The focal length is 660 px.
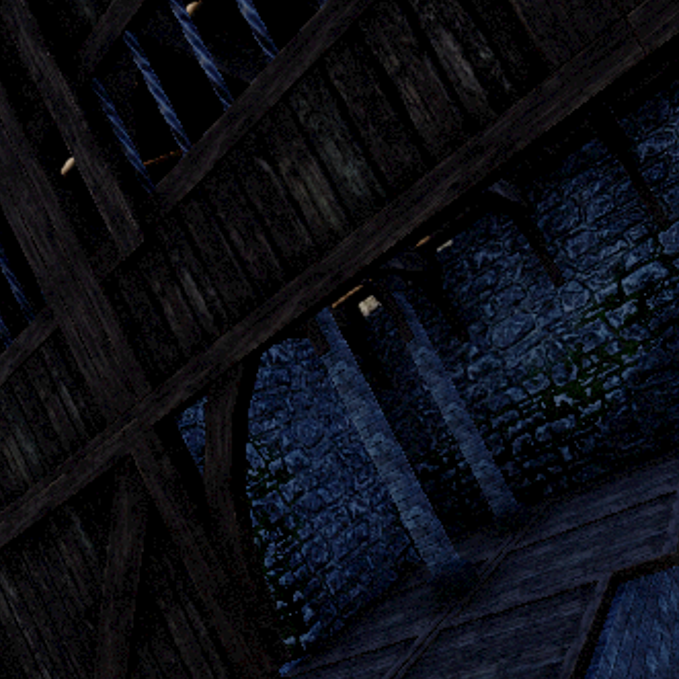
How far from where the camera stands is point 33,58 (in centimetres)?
391

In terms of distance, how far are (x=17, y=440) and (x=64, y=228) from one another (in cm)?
156

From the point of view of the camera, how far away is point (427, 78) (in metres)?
2.94

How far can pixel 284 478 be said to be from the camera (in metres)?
11.9

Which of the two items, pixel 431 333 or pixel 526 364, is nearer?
pixel 526 364

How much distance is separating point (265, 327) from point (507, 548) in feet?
29.0

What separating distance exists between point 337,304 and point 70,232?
1133 cm

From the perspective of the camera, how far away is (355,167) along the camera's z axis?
10.2 ft

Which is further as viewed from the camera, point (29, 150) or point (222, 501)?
point (29, 150)

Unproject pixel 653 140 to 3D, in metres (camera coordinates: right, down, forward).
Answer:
(5.75, -3.51, 13.38)

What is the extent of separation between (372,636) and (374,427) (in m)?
3.12

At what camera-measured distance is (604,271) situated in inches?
544

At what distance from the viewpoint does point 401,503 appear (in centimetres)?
963

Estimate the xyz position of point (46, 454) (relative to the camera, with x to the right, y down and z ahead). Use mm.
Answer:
(-2020, 797, 4320)

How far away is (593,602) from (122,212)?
5.68m

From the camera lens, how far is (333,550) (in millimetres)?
11884

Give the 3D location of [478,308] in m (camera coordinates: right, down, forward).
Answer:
(3.03, -0.55, 15.02)

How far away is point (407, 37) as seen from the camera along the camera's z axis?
117 inches

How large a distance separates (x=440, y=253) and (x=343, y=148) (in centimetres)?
1250

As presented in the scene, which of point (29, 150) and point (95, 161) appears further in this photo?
point (29, 150)

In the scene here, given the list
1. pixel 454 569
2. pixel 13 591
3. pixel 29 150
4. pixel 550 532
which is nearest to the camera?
pixel 29 150

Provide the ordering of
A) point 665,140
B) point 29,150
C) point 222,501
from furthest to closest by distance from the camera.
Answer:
point 665,140 > point 29,150 > point 222,501

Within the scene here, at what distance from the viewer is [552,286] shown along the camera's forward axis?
1427cm
